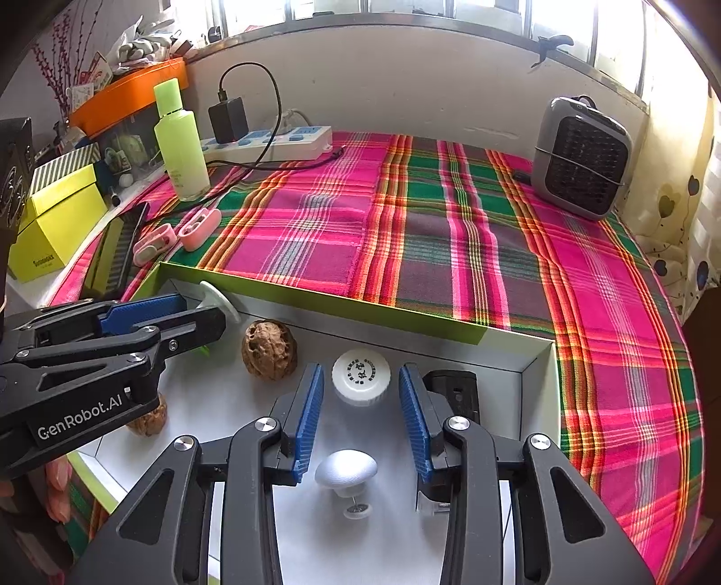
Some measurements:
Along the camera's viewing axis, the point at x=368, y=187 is 26.1 centimetres out.
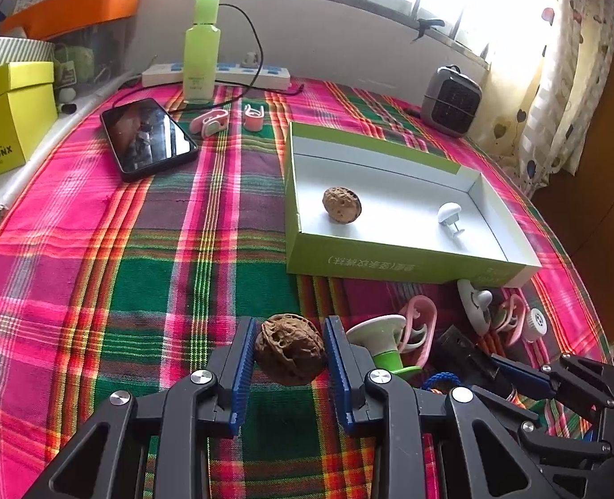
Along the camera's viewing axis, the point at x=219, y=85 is 37.0 centimetres out.
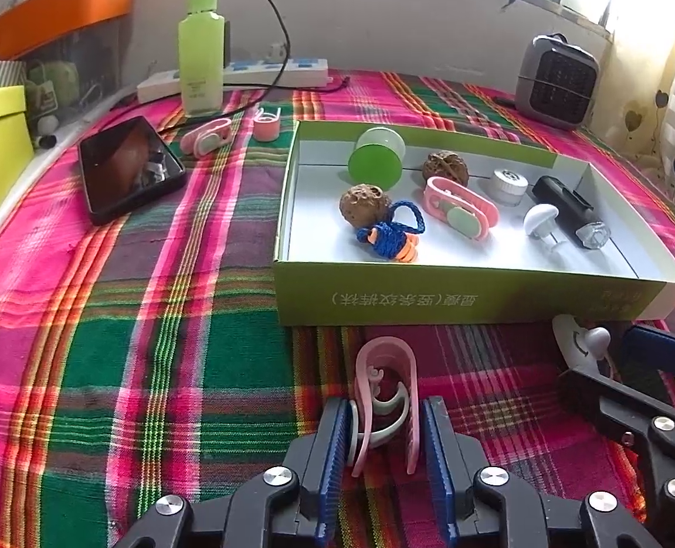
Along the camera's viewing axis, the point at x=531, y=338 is 15.3 centimetres out.
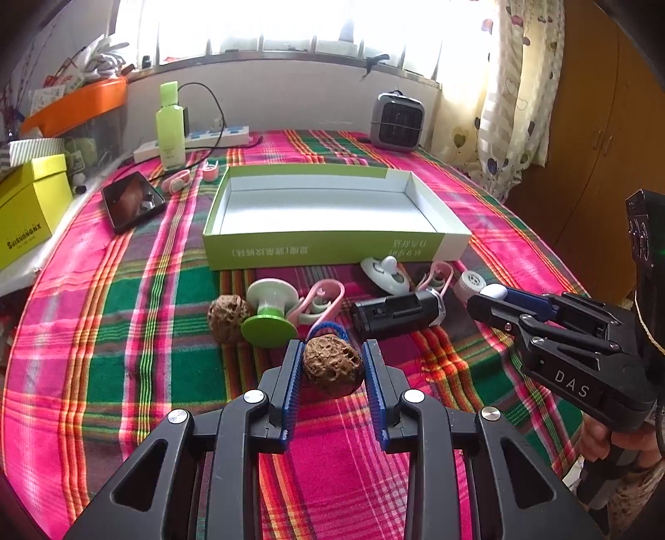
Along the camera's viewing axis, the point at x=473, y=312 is 16.0 centimetres out.
